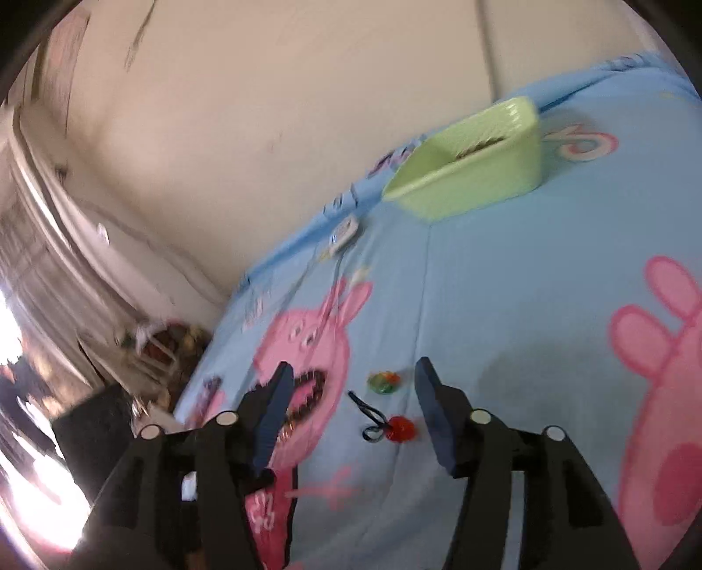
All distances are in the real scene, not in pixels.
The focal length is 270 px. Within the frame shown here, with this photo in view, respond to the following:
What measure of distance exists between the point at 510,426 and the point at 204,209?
74.9 centimetres

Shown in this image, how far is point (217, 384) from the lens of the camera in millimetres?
424

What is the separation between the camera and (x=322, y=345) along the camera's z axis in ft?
0.871

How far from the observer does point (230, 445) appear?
0.070 metres

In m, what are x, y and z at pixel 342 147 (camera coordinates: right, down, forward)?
(-0.018, -0.265, 0.419)

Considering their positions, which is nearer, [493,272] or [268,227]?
[493,272]

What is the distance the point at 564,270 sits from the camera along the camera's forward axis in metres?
0.122

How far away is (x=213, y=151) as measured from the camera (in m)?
0.468

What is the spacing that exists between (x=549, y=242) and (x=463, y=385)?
10.9 centimetres

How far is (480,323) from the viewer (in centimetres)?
14.9

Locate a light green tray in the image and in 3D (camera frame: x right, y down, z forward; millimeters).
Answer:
(474, 171), at (96, -101, 182)

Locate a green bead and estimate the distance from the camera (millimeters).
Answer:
[383,382], 166 millimeters

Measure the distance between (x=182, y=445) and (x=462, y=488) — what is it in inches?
4.54

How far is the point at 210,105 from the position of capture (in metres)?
0.381

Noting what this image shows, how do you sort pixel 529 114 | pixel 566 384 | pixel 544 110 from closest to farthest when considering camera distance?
1. pixel 566 384
2. pixel 529 114
3. pixel 544 110

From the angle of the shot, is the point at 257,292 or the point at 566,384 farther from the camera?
the point at 257,292

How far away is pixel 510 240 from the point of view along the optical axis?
0.170 meters

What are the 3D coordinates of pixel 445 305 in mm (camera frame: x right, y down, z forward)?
(64, 4, 181)

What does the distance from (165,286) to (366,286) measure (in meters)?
0.767

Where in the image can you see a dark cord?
(378, 417)
